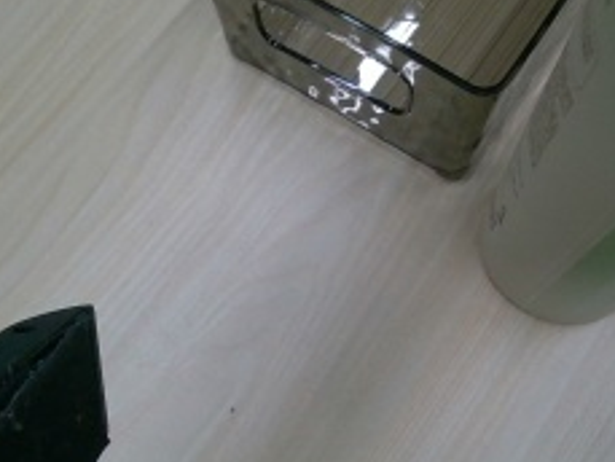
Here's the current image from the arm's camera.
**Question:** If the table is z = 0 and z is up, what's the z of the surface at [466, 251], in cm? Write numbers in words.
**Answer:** zero centimetres

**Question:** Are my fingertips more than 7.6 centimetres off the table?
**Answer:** yep

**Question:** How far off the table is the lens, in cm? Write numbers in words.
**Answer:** twenty-seven centimetres

